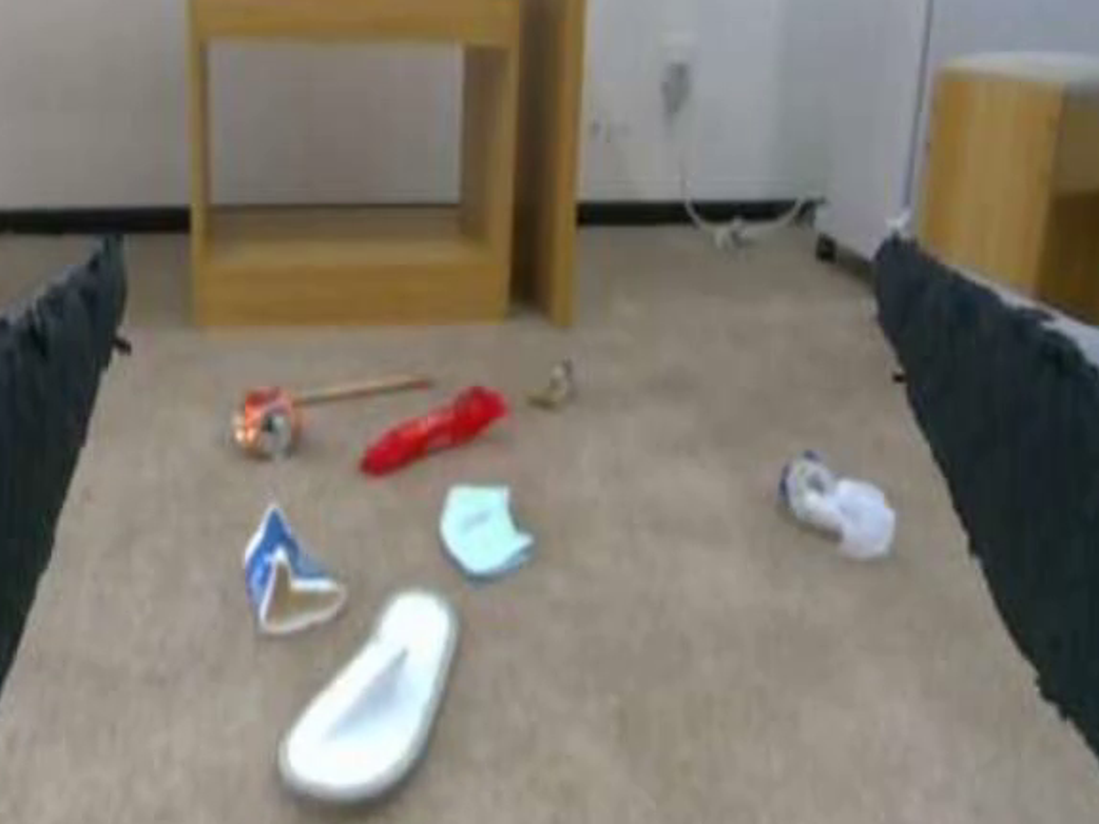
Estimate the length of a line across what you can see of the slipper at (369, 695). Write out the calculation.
Real size ≈ 9.5 cm
Endpoints: (338, 671), (427, 740)
Apparent size = √((427 − 338)² + (740 − 671)²) = 113 px
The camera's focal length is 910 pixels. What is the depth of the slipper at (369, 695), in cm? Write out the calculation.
Depth = focal length × real size / apparent size = 910 × 9.5 / 113 = 76.5 cm
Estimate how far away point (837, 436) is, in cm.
136.2
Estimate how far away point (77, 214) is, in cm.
212.3
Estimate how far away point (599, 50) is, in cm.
229.9
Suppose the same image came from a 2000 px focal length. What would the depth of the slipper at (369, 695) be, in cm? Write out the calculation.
Depth = focal length × real size / apparent size = 2000 × 9.5 / 113 = 168.1 cm
